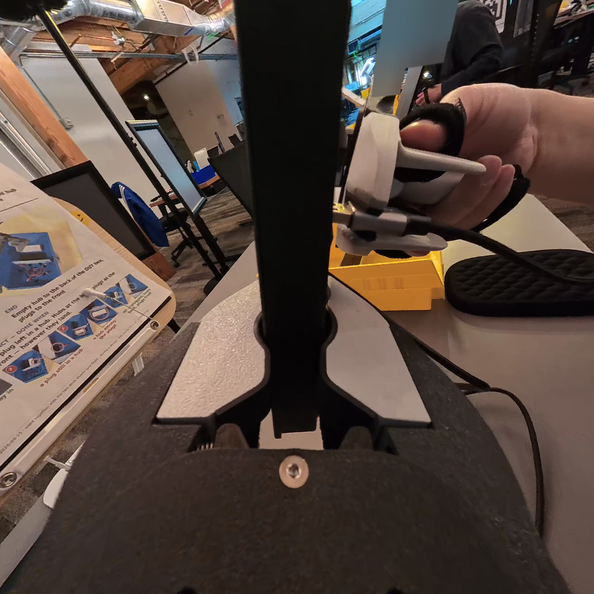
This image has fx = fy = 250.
Is the spot at <238, 154> more remote from the camera than the spot at <538, 257>? Return a boolean.
Answer: true
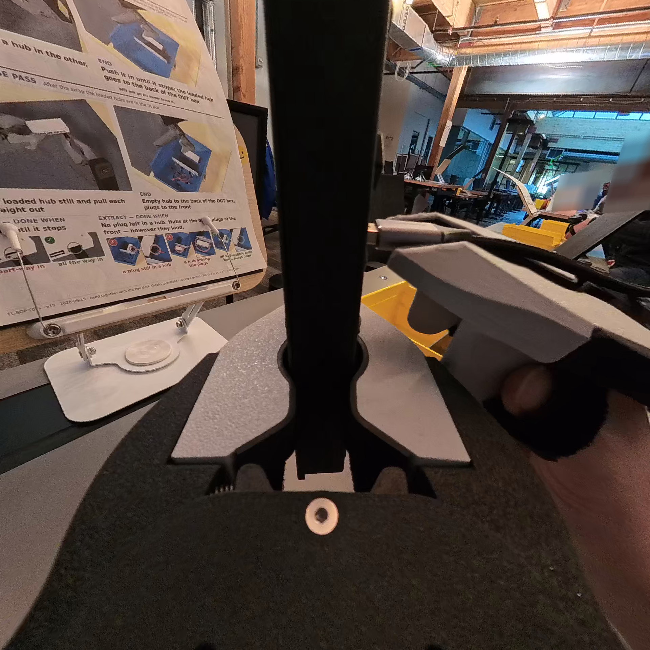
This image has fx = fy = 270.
Is the spot at <245, 407> more remote from the camera than the spot at <236, 18>? Return a boolean.
Answer: false
